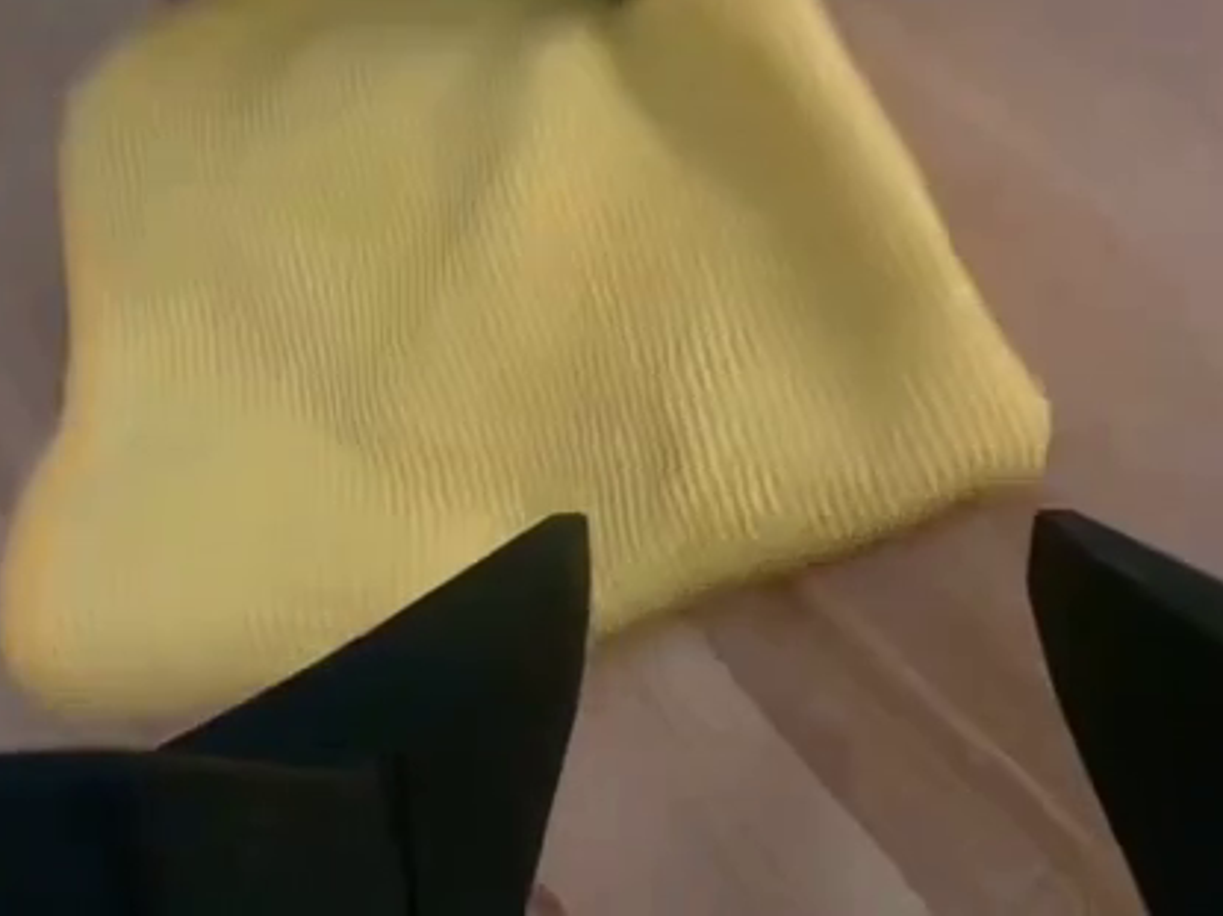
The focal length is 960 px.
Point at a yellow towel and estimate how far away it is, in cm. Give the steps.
Pixel: (514, 269)
Opposite edges: (55, 442), (890, 135)
Size in pixels = sqrt((890 - 55)^2 + (442 - 135)^2) = 890 px
Real size: about 15.7 cm
Distance = focal length * real size / size in pixels = 960 * 15.7 / 890 = 16.9 cm
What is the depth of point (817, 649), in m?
0.144
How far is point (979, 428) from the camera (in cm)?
13.8
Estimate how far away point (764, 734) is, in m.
0.144
